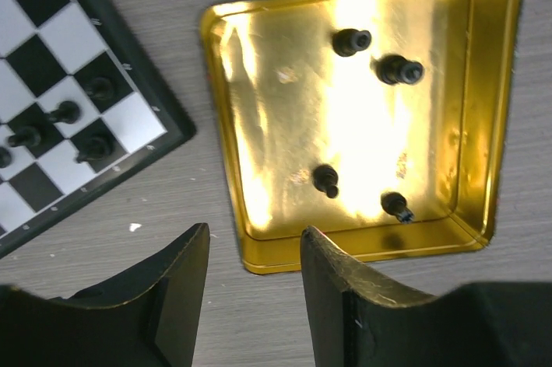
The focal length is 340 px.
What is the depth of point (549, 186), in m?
0.260
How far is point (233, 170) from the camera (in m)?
0.211
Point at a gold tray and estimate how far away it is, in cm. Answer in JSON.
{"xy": [408, 139], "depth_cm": 24.6}
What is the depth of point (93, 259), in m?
0.295
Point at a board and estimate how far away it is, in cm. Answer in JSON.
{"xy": [23, 50], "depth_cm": 21.8}
